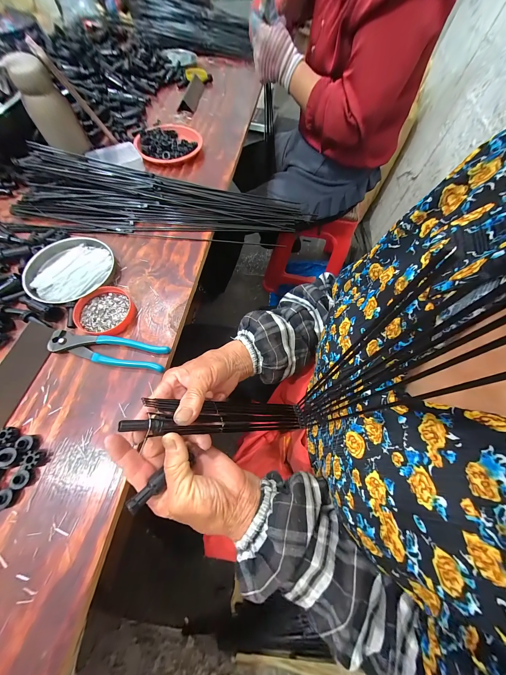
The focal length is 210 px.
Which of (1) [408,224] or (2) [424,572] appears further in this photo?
(1) [408,224]

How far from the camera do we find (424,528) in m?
0.129

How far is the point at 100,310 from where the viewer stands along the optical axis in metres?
0.334

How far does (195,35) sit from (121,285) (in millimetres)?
994

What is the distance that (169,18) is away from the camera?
2.311ft

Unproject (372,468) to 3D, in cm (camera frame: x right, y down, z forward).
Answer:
(9.2, 10.1, 16.5)

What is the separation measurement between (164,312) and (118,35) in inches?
45.23

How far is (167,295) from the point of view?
14.02 inches

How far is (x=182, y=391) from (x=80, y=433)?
143mm

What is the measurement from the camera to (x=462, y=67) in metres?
0.896

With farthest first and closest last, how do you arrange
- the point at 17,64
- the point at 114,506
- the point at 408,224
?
the point at 17,64 > the point at 114,506 > the point at 408,224

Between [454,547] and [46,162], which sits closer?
[454,547]

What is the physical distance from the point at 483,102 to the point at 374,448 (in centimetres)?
133.2

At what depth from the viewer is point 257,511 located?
0.210m

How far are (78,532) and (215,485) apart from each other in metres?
0.167

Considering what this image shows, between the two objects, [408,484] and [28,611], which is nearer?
[408,484]

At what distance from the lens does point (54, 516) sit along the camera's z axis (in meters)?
0.233

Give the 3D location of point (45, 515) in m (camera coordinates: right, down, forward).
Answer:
(-0.227, 0.194, 0.233)

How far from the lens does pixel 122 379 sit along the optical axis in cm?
29.7

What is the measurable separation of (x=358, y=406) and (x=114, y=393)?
0.976ft

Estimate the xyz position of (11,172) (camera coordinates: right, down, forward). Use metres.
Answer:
(-0.500, -0.341, 0.443)

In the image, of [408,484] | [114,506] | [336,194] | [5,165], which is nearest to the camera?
[408,484]

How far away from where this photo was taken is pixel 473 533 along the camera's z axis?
110 millimetres
